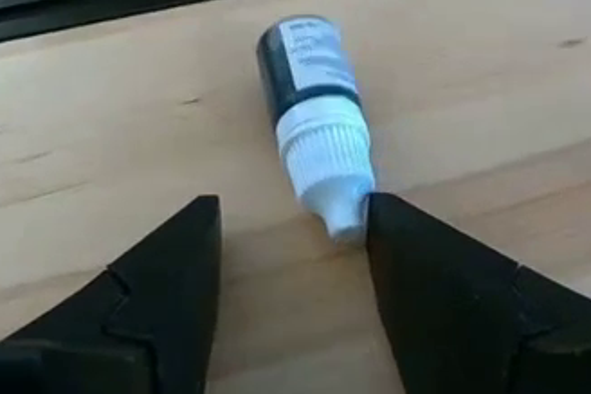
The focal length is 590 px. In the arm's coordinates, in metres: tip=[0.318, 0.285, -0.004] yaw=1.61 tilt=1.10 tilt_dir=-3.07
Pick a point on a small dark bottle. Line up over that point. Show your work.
Small dark bottle: pixel (310, 121)
Where the gripper would land: (308, 228)
Offset right in the picture ≈ 0.002 m
Offset up in the picture ≈ 0.015 m
Picture right, in the arm's axes = (cos(yaw), sin(yaw)) = (cos(1.61), sin(1.61)) = (-0.039, 0.999)
Picture up, in the arm's axes = (-sin(yaw), cos(yaw)) = (-0.999, -0.039)
Move = offset right · picture right + offset up · picture up = 0.002 · (-0.039, 0.999) + 0.015 · (-0.999, -0.039) = (-0.015, 0.001) m
New position = tip + move = (0.318, 0.285) + (-0.015, 0.001) = (0.303, 0.286) m
Distance to move = √((-0.015)² + 0.001²) = 0.015 m
Lined up before the move (within 0.02 m)? 0.015 < 0.02, so yes
